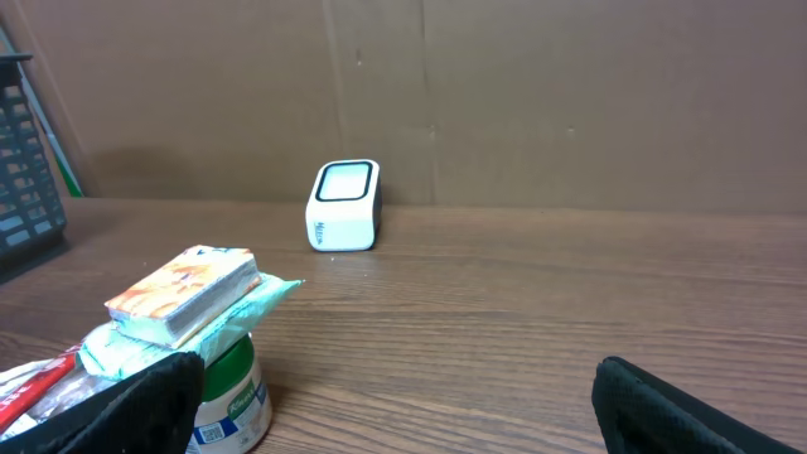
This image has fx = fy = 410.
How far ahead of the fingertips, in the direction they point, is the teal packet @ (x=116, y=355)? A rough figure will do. Around 0.11 m.
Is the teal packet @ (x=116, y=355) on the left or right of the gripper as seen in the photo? Left.
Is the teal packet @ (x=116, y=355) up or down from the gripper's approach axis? Down.
